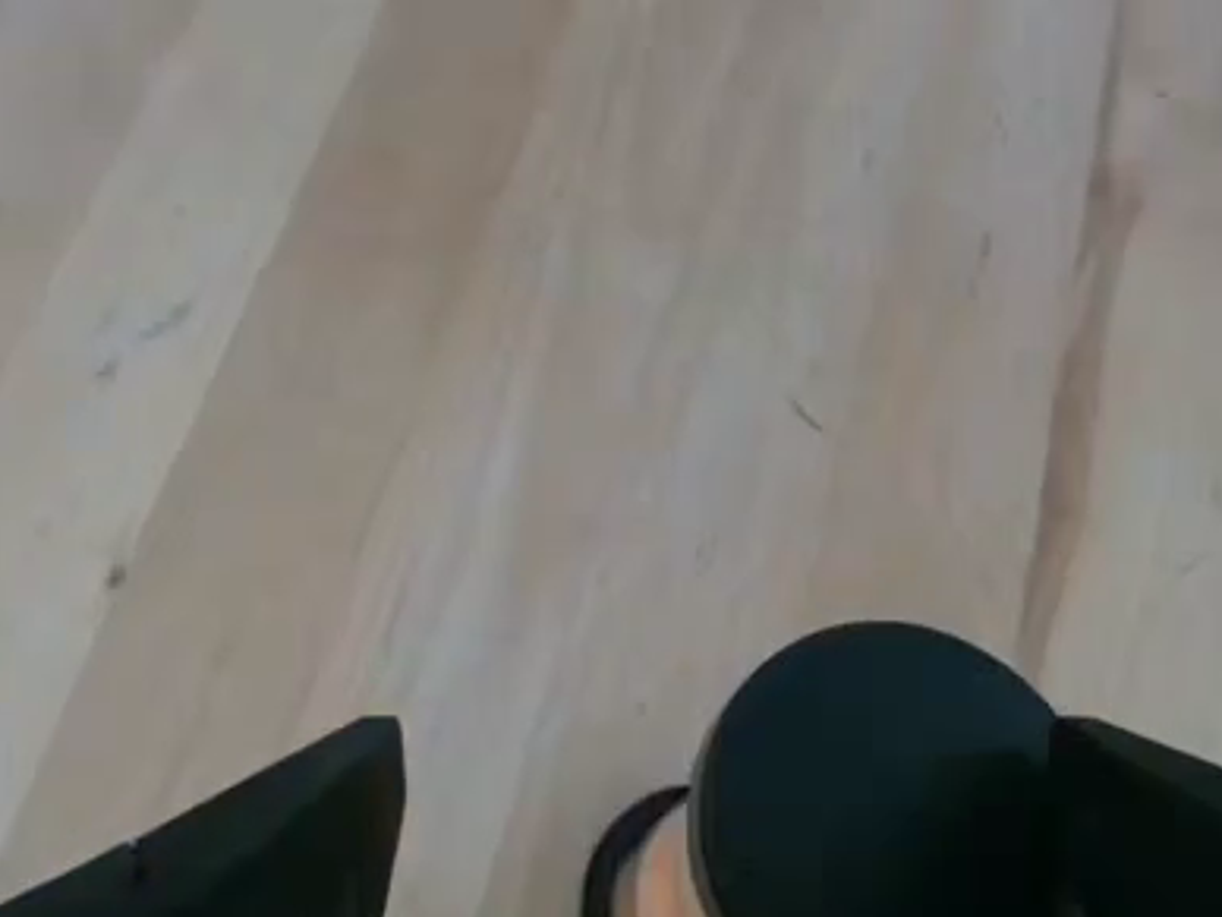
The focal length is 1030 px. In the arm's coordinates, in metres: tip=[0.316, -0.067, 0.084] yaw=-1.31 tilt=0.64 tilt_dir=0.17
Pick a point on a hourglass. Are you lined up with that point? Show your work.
Hourglass: pixel (858, 846)
Where the gripper would land if lowered vertically: (723, 753)
Gap right in the image ≈ 0.013 m
Gap up in the image ≈ -0.011 m
Image right, in the arm's axes = (cos(yaw), sin(yaw)) = (cos(-1.31), sin(-1.31)) = (0.258, -0.966)
Image up, in the arm's axes = (-sin(yaw), cos(yaw)) = (0.966, 0.258)
Move = gap right × image right + gap up × image up = 0.013 × (0.258, -0.966) + (-0.011) × (0.966, 0.258) = (-0.007, -0.015) m
Goal = tip + move = (0.316, -0.067) + (-0.007, -0.015) = (0.309, -0.082) m
Length of the move = √((-0.007)² + (-0.015)²) = 0.017 m
Lined up (within 0.02 m)? 0.017 < 0.02, so yes
